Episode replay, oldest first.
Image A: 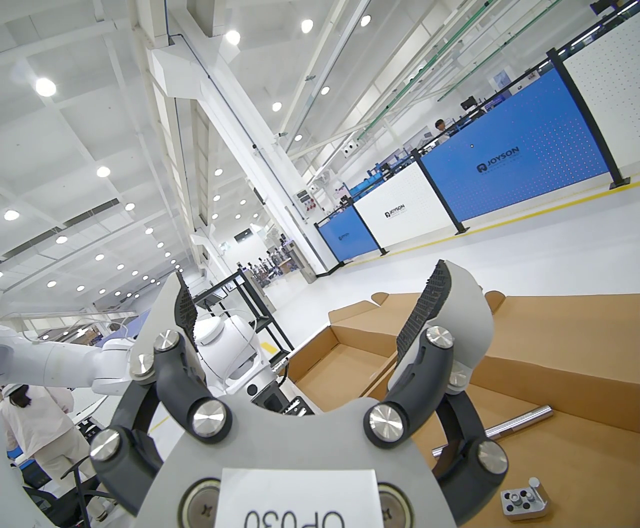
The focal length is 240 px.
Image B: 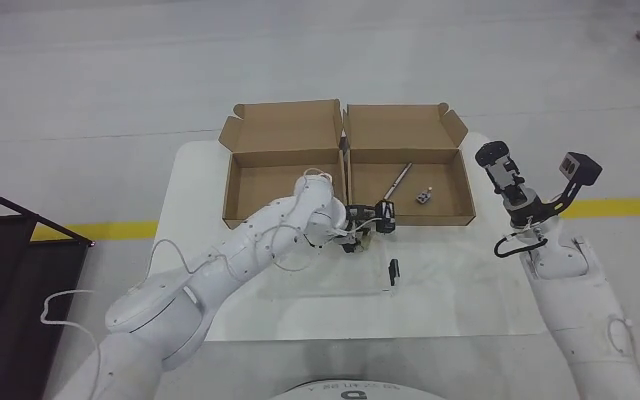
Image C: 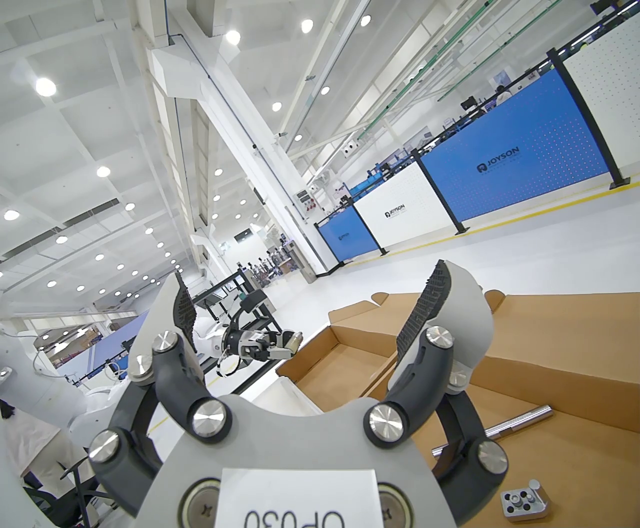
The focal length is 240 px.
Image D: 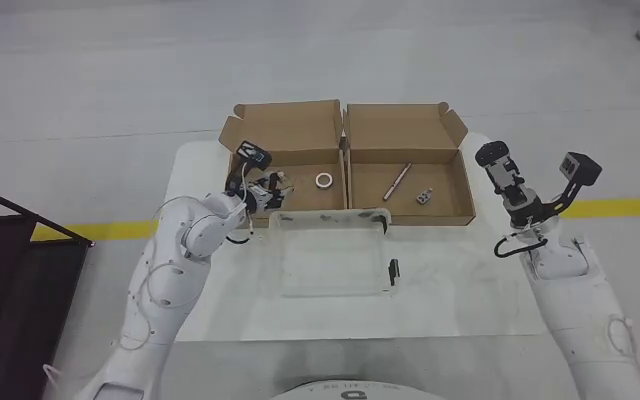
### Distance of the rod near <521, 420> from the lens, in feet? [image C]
About 0.9 feet

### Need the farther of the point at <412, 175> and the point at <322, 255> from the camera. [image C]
The point at <322, 255>

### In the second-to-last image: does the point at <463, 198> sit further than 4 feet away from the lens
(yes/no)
Yes

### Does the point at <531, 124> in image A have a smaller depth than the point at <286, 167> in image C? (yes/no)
Yes

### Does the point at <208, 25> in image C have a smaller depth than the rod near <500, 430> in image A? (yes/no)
No

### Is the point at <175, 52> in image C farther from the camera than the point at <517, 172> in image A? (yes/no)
Yes

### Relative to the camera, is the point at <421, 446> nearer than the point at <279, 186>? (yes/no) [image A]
Yes

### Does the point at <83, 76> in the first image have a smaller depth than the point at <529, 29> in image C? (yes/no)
Yes

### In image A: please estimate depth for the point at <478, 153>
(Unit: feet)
About 7.2 feet

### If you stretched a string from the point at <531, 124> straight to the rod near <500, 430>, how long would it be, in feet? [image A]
About 8.3 feet

